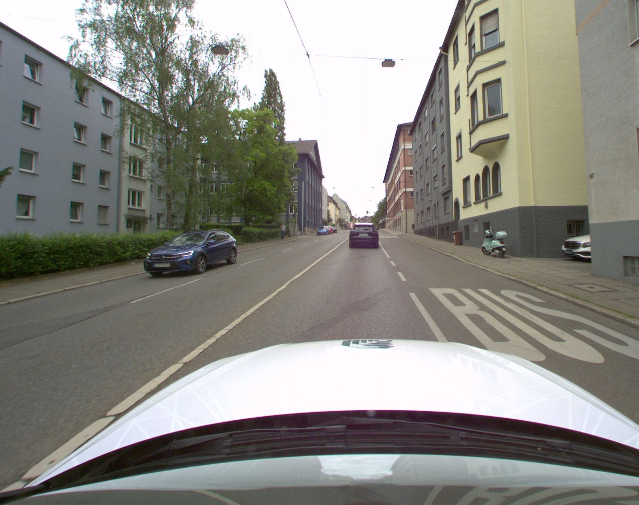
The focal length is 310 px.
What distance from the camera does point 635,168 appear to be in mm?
6039

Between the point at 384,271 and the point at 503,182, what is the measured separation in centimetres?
813

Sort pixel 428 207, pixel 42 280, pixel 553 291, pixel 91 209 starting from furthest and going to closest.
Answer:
pixel 428 207 → pixel 91 209 → pixel 42 280 → pixel 553 291

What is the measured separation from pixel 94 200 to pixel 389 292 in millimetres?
25913

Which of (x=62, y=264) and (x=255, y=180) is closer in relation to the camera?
(x=62, y=264)

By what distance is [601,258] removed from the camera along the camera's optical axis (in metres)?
7.32

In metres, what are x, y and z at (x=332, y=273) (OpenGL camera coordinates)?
(0.48, -0.62, -9.82)

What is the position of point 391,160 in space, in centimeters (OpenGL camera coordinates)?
(1820, 2248, -7343)

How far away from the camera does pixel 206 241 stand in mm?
11895

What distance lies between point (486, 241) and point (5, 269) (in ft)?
55.4

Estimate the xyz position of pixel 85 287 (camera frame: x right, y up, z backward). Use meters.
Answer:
(-6.63, -0.93, -10.18)

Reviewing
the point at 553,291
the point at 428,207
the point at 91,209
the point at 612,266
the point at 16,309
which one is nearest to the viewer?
the point at 553,291

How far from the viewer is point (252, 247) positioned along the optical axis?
24.7 m

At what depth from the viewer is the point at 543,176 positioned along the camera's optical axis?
37.9ft

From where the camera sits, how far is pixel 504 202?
13.1 meters

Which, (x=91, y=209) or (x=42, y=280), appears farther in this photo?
(x=91, y=209)

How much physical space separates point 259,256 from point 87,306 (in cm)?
1017

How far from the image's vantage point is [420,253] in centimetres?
1643

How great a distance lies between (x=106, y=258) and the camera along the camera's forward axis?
45.9 ft

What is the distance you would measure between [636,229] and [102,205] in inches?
1206

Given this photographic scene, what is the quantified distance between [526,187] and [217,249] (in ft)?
41.8

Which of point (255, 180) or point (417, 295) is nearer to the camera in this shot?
point (417, 295)

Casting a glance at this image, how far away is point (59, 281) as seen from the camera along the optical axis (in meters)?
10.9
